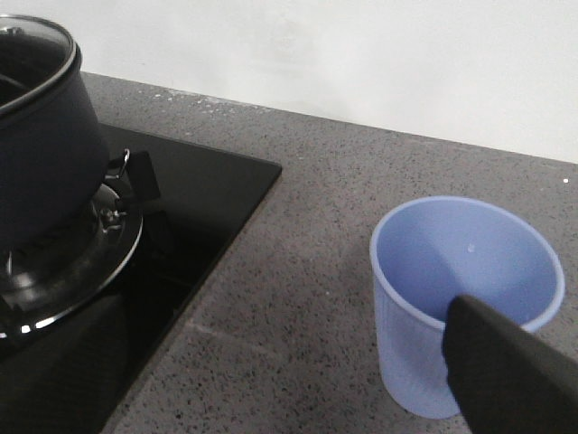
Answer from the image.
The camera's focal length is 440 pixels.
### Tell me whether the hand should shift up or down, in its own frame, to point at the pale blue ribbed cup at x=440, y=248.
down

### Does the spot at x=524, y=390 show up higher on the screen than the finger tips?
no

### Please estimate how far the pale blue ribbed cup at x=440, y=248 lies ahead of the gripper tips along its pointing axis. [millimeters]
113 mm

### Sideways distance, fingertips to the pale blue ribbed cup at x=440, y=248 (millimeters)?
79 mm right

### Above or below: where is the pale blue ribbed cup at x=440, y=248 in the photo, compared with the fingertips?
above

